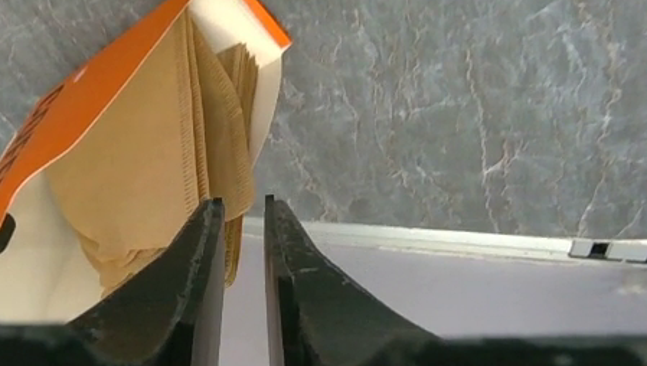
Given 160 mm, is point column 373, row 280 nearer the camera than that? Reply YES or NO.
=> NO
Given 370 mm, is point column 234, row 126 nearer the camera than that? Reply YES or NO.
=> YES
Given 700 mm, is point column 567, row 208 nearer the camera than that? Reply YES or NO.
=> YES
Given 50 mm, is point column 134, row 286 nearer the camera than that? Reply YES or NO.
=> NO
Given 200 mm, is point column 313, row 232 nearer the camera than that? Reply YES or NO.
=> NO
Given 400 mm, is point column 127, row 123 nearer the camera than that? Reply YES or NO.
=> YES
